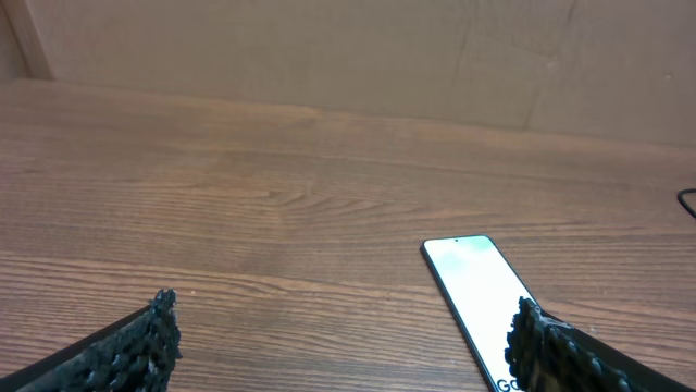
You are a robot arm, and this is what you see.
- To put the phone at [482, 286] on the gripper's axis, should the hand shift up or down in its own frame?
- down
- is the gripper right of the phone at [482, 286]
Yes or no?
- no
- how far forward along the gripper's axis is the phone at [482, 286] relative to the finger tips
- 0.171 m
